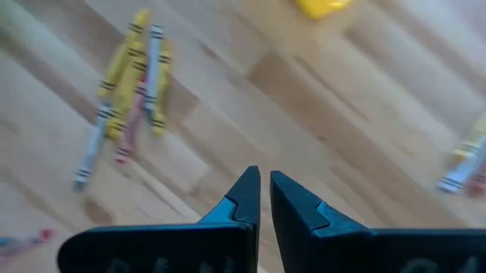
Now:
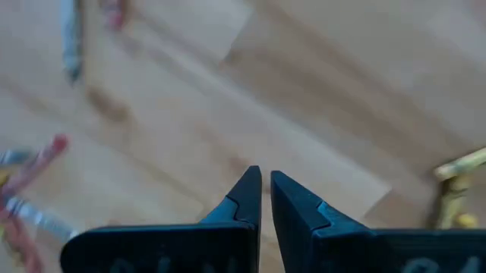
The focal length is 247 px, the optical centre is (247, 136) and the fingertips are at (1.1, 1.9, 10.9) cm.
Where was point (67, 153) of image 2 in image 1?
[50, 243]
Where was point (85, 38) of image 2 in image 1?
[97, 165]
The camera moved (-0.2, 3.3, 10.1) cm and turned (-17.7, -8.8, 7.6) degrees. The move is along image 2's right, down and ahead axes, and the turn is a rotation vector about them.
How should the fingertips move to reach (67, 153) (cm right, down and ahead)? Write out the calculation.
Same point in image 1: (50, 243)
Lens distortion: small
Corrected for the turn = (50, 243) rotated by (17.7, 8.8, -7.6) degrees = (127, 173)
Disparity in x = 127 − 67 = 60 px
Pixels from centre = 127 − 247 = -120 px
Depth = (focal length × move right − pixels from centre × move ahead) ÷ disparity = (247 × (-0.2) − (-120) × 10.1) ÷ 60 = (-49.4 − (-1212)) ÷ 60 = 1162.6 ÷ 60 = 19.4 cm
Right of the camera = (x − centre x) × depth ÷ focal length = (67 − 247) × 19.4 ÷ 247 = -14.1 cm
Down from the camera = (y − centre y) × depth ÷ focal length = (153 − 136) × 19.4 ÷ 247 = 1.3 cm
Offset = (right, down, depth) − fingertips = (-14.1, 1.3, 19.4) − (1.1, 1.9, 10.9) = (-15.2, -0.6, 8.5) cm
Between the fingers? no
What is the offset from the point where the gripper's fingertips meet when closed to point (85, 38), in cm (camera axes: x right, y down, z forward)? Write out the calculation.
Same point in image 1: (97, 165)
Lens distortion: small
Corrected for the turn = (97, 165) rotated by (17.7, 8.8, -7.6) degrees = (145, 105)
Disparity in y = 105 − 38 = 67 px
Pixels from centre = 105 − 136 = -31 px
Depth = (focal length × move down − pixels from centre × move ahead) ÷ disparity = (247 × 3.3 − (-31) × 10.1) ÷ 67 = (815.1 − (-313.1)) ÷ 67 = 1128.2 ÷ 67 = 16.8 cm
Right of the camera = (x − centre x) × depth ÷ focal length = (85 − 247) × 16.8 ÷ 247 = -11.0 cm
Down from the camera = (y − centre y) × depth ÷ focal length = (38 − 136) × 16.8 ÷ 247 = -6.7 cm
Offset = (right, down, depth) − fingertips = (-11.0, -6.7, 16.8) − (1.1, 1.9, 10.9) = (-12.1, -8.6, 5.9) cm
Between the fingers? no
